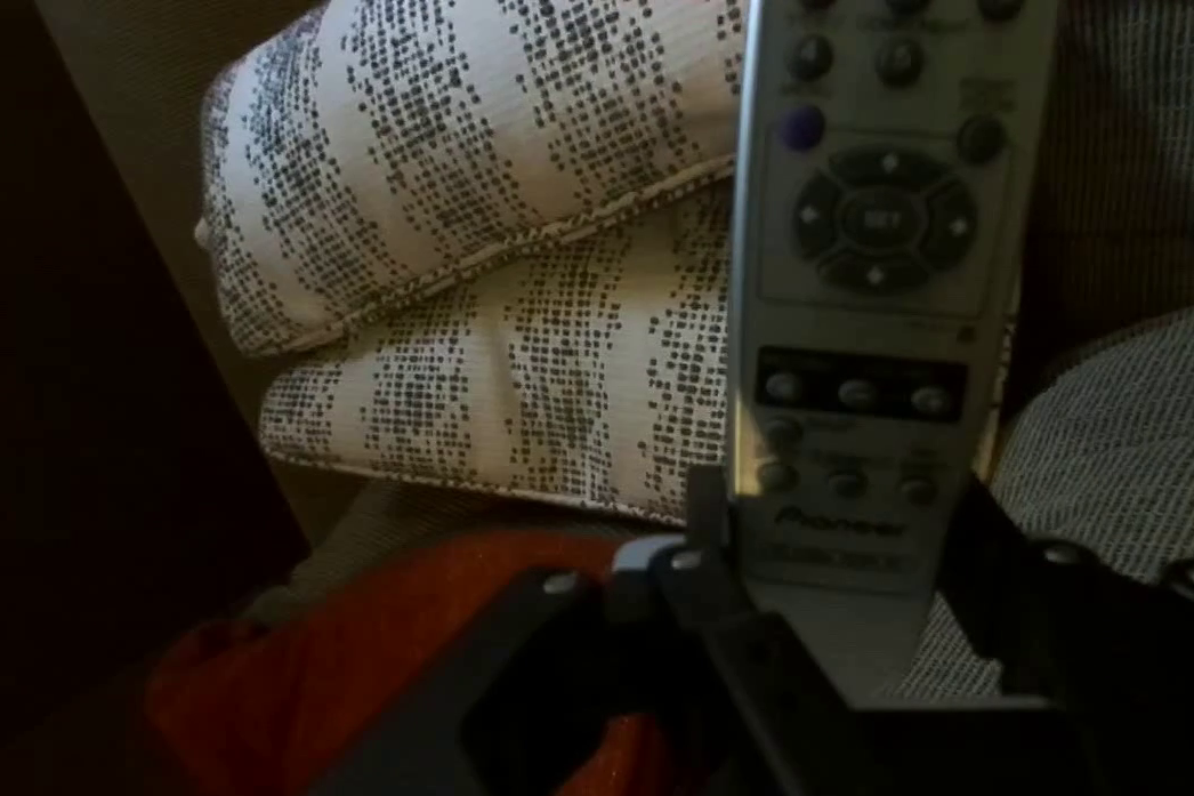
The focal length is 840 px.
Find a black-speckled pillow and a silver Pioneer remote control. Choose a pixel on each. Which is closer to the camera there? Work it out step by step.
Black-speckled pillow: pixel (437, 133), depth ≈ 52.5 cm
Silver Pioneer remote control: pixel (894, 83), depth ≈ 11.9 cm
Comparison: 11.9 < 52.5
Closer: silver Pioneer remote control
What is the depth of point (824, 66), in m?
0.119
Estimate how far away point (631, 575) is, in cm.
12.8
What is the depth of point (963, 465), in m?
0.143
